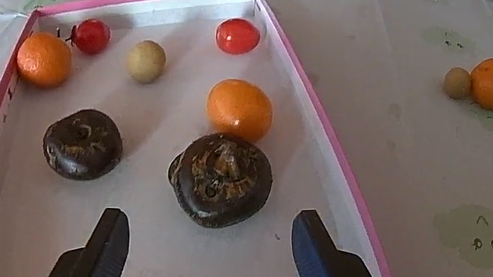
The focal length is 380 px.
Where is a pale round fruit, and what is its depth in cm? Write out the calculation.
Pixel: (146, 61)
Edges: (146, 40), (146, 84)
Size in the image = 84 − 40 = 44 px
Physical size ≈ 2.9 cm
Distance from the camera = focal length × physical size ÷ size in the image = 380 × 2.9 ÷ 44 = 25.0 cm
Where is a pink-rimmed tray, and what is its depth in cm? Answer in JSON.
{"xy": [305, 90], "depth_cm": 21.2}
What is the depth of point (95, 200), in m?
0.191
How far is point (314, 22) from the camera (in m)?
0.316
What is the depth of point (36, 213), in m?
0.184
